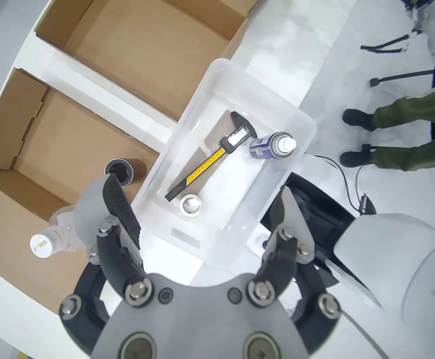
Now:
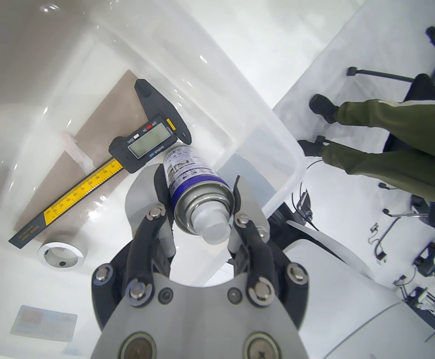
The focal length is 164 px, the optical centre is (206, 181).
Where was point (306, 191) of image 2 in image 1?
[364, 195]
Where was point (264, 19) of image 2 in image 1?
[281, 74]
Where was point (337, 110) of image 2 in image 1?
[372, 117]
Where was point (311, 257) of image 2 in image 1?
[370, 224]
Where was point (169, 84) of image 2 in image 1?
[242, 111]
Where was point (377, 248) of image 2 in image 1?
out of view
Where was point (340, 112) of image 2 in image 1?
[376, 118]
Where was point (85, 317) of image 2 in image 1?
[195, 269]
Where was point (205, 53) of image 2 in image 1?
[257, 95]
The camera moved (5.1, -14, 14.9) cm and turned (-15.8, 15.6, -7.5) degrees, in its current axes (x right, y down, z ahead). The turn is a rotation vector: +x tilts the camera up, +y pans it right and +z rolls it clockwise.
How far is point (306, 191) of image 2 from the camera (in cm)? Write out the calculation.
In image 1: (364, 195)
Lens distortion: too large to triangulate
Depth by eye ≈ 83.8 cm
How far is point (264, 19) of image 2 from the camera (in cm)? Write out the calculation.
In image 1: (281, 74)
Lens distortion: too large to triangulate
Depth by eye ≈ 15.4 cm
